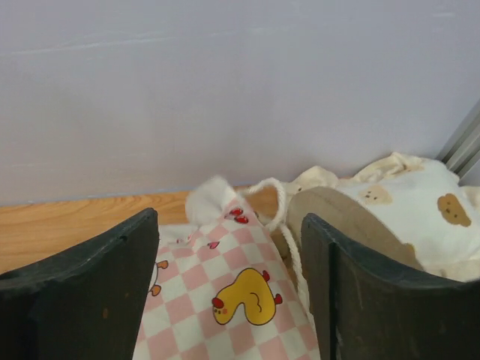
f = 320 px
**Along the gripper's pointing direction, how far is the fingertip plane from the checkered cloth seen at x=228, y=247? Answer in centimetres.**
2.9 cm

